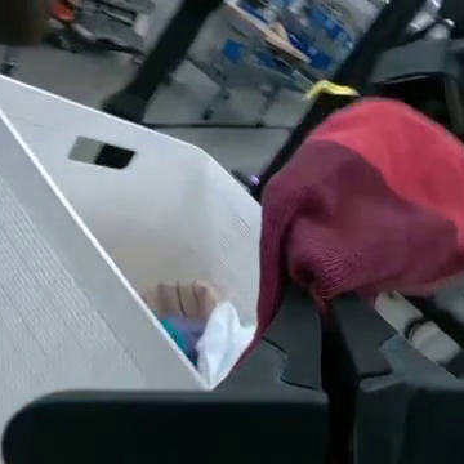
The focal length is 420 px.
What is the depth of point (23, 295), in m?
0.240
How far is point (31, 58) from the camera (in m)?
2.952
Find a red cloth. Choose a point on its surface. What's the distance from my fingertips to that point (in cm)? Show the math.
Where the fingertips would meet: pixel (306, 306), depth: about 10.9 cm
Red cloth: pixel (379, 227), depth: about 11.0 cm
Ahead = object depth - fingertip depth = 11.0 - 10.9 = 0.1 cm
Right of the fingertips: about 1.9 cm
Down from the fingertips: about -2.0 cm
Distance = sqrt(ahead^2 + right^2 + down^2) = sqrt(0.1^2 + 1.9^2 + (-2.0)^2) = 2.8 cm
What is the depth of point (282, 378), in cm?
6.2
